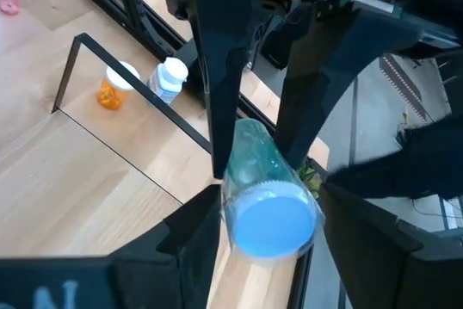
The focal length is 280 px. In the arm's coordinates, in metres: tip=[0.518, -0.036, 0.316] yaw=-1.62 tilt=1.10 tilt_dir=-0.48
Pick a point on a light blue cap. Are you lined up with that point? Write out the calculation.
Light blue cap: pixel (274, 213)
Spot straight below the gripper: (77, 289)
Gap right in the picture: about -0.012 m (measured parallel to the ground, though from here the point appears right of the landing spot)
Gap up in the picture: about -0.013 m (measured parallel to the ground, though from here the point appears above the landing spot)
Picture right, in the arm's axes = (cos(yaw), sin(yaw)) = (cos(-1.62), sin(-1.62)) = (-0.049, -0.999)
Picture up, in the arm's axes = (-sin(yaw), cos(yaw)) = (0.999, -0.049)
Move = gap right * picture right + gap up * picture up = -0.012 * (-0.049, -0.999) + (-0.013) * (0.999, -0.049) = (-0.012, 0.013) m
Goal = tip + move = (0.518, -0.036) + (-0.012, 0.013) = (0.506, -0.023) m
Length of the move = sqrt((-0.012)^2 + 0.013^2) = 0.018 m
Lined up (within 0.02 m)? 0.018 < 0.02, so yes
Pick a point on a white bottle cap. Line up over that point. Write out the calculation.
White bottle cap: pixel (173, 67)
Spot straight below the gripper: (77, 289)
Gap right in the picture: about 0.023 m
Gap up in the picture: about 0.302 m
Picture right, in the arm's axes = (cos(yaw), sin(yaw)) = (cos(-1.62), sin(-1.62)) = (-0.049, -0.999)
Picture up, in the arm's axes = (-sin(yaw), cos(yaw)) = (0.999, -0.049)
Move = gap right * picture right + gap up * picture up = 0.023 * (-0.049, -0.999) + 0.302 * (0.999, -0.049) = (0.301, -0.038) m
Goal = tip + move = (0.518, -0.036) + (0.301, -0.038) = (0.819, -0.074) m
Length of the move = sqrt(0.301^2 + (-0.038)^2) = 0.303 m
Lined up before moving (within 0.02 m)? 0.303 >= 0.02, so no
